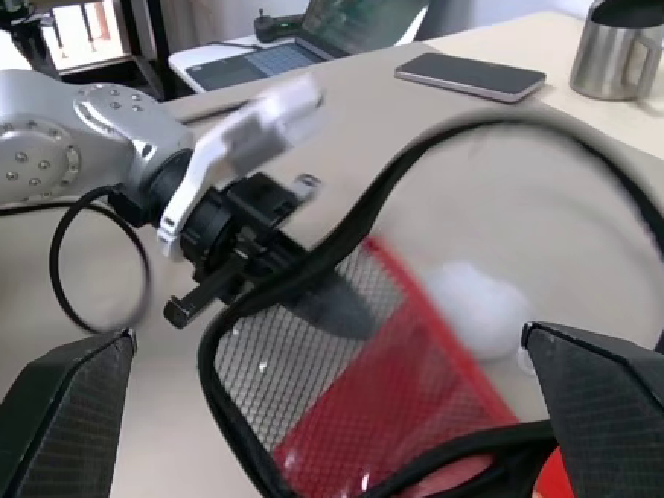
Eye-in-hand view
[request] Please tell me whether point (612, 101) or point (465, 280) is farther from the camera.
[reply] point (612, 101)
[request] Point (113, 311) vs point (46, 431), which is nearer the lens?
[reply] point (46, 431)
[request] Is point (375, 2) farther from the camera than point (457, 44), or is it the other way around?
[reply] point (375, 2)
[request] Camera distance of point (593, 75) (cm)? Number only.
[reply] 65.5
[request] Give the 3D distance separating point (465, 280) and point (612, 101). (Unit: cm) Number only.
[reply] 40.8
